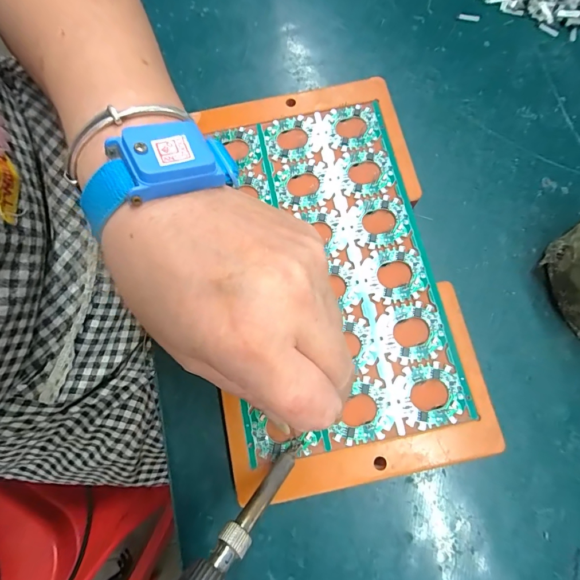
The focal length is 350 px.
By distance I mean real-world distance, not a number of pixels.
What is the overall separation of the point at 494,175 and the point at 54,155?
0.306 metres

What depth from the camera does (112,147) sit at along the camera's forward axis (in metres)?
0.132

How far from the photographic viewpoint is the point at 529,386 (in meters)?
0.197

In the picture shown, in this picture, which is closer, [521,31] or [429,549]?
[429,549]

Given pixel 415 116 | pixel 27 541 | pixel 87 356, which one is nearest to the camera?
pixel 415 116

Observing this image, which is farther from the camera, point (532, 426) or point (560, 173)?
point (560, 173)

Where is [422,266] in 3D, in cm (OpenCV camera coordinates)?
(7.6, -1.4, 19.8)

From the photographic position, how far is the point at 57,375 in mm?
255

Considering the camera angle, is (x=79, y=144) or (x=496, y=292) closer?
(x=79, y=144)

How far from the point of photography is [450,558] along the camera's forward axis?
17.9 cm

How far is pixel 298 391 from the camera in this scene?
0.376 ft

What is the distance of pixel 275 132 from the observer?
0.224 m

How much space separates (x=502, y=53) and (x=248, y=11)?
193mm

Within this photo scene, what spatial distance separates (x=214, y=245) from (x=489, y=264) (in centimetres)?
17.8

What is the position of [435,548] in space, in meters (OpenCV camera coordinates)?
(0.076, 0.135, 0.181)

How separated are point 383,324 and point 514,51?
230mm

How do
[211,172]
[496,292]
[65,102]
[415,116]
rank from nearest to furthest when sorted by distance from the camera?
1. [211,172]
2. [65,102]
3. [496,292]
4. [415,116]

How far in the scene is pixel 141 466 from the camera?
0.330 m

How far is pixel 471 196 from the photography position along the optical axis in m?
0.227

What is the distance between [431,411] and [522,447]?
0.057 meters

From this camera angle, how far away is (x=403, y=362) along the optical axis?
18.8cm

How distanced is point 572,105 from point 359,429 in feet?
0.867

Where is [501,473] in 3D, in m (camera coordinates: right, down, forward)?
(0.114, 0.099, 0.186)
